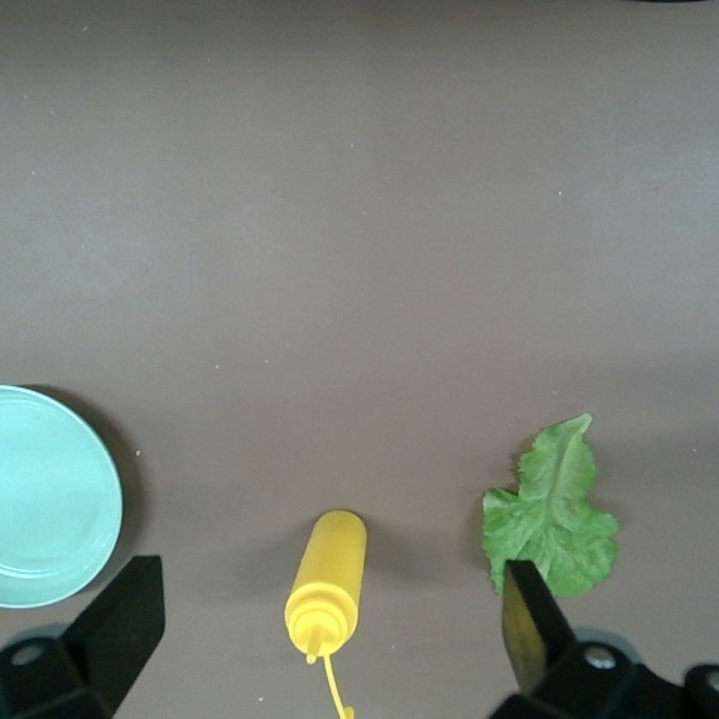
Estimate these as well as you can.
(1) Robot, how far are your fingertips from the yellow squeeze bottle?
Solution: 8.7 in
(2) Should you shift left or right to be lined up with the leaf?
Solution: Right
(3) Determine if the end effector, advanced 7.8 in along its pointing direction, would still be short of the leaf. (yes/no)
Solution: Yes
